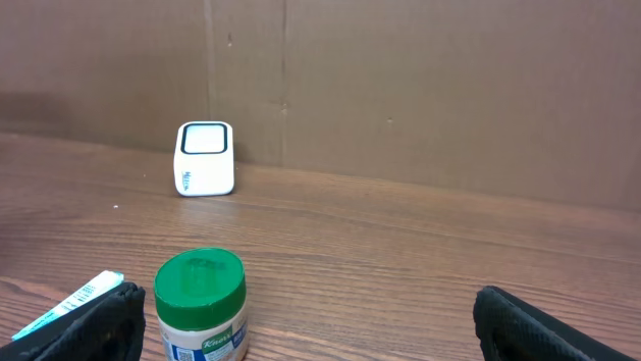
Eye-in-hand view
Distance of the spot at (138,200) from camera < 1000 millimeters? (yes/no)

yes

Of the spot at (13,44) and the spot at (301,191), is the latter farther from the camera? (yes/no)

no

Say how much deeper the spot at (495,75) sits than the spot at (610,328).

192 millimeters

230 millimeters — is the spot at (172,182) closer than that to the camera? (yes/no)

no

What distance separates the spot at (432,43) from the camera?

527 millimeters

